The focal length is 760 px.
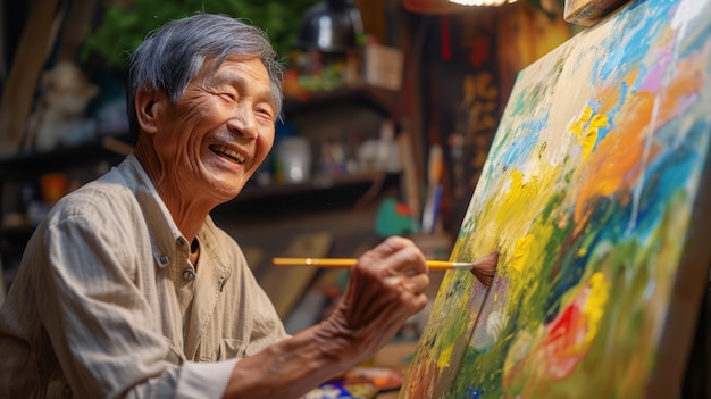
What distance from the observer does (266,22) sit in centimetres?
388

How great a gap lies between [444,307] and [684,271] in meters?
0.78

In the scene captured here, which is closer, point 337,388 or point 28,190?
point 337,388

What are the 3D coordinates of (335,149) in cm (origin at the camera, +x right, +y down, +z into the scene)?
(-11, -27, 407)

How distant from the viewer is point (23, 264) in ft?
4.46

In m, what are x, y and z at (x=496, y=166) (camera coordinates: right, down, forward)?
(0.29, -0.07, 1.56)

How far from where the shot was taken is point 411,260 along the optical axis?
1103mm

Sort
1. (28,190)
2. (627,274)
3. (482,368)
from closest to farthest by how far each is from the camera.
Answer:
(627,274), (482,368), (28,190)

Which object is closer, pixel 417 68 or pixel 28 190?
pixel 417 68

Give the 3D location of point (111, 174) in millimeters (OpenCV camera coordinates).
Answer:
(-458, -47, 1434)

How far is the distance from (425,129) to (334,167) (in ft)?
1.70

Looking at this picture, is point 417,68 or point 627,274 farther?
point 417,68

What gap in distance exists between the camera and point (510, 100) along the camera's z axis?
66.2 inches

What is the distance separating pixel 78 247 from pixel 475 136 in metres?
2.72

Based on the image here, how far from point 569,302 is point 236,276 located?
914 mm

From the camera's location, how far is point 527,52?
356 cm

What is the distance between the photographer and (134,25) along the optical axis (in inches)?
164

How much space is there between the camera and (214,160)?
145cm

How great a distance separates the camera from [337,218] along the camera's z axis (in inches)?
165

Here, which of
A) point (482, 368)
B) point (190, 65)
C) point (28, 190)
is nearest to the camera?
point (482, 368)

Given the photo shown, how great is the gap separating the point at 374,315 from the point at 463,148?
2712 mm

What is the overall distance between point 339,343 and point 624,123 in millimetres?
509

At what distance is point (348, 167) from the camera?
4020 mm
